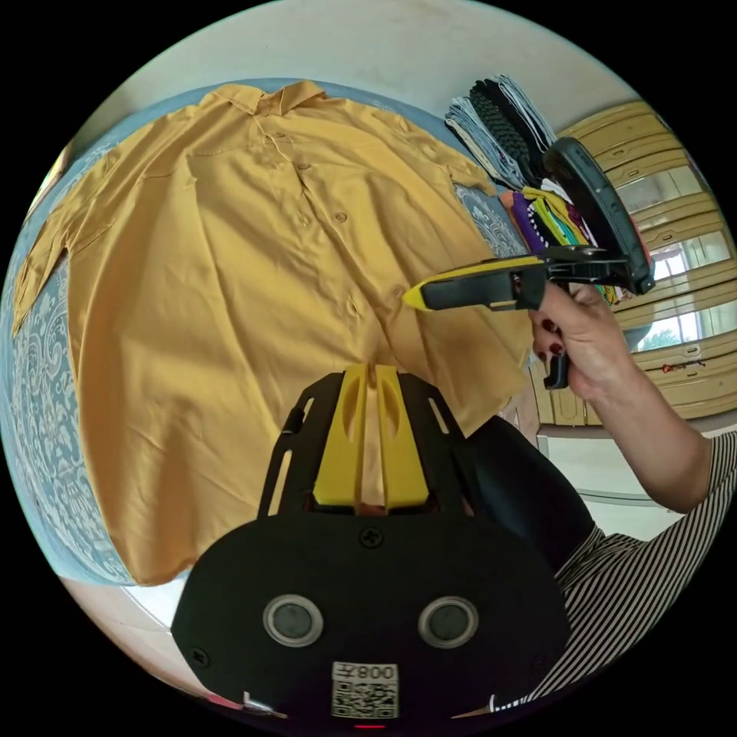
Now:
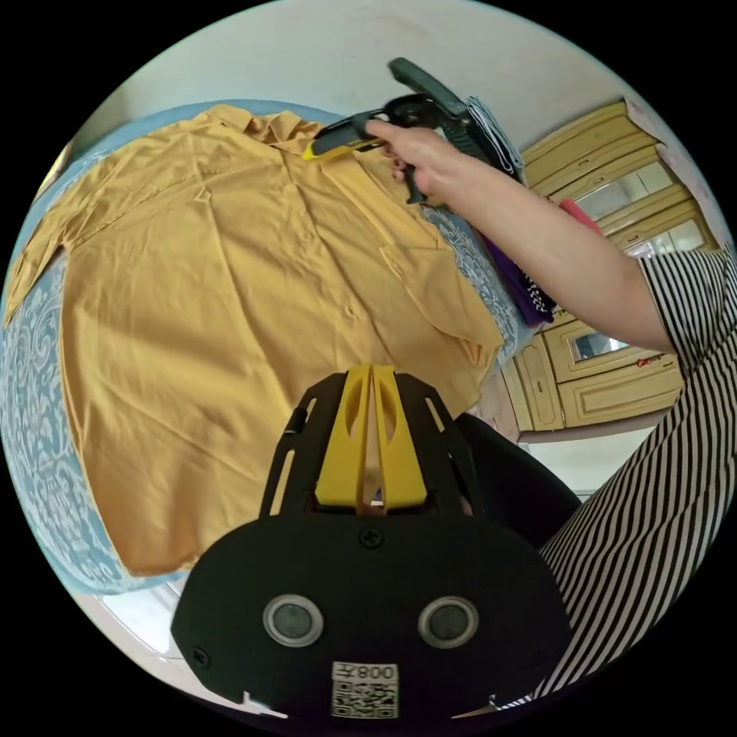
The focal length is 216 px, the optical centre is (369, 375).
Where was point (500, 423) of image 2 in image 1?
[522, 414]
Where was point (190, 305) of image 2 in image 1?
[177, 312]
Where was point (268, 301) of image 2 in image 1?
[258, 301]
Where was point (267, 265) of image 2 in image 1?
[258, 259]
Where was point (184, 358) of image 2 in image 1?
[172, 369]
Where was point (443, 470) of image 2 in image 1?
on the gripper
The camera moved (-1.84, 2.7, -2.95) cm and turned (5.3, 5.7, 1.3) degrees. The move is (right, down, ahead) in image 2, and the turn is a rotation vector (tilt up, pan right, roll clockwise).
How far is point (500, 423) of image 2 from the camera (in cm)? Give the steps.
In image 1: (522, 414)
Lens distortion: too large to triangulate
Depth by eye ≈ 150.5 cm
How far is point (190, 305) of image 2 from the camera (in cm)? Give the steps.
In image 1: (177, 312)
Lens distortion: too large to triangulate
Depth by eye ≈ 16.4 cm
